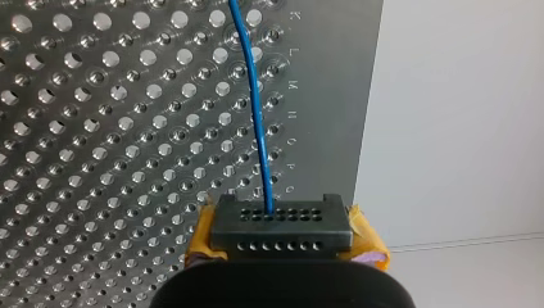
Which one is closer up, the spot at (31, 229) or the spot at (474, 126)?
The spot at (31, 229).

Is the spot at (349, 176) at less than 70 centimeters from the camera? Yes or no?
Yes.

Say which is nearer to the lens: the spot at (424, 205) or the spot at (109, 71).
The spot at (109, 71).

Quick one: depth of the spot at (404, 236) in cm?
127.3 centimeters.

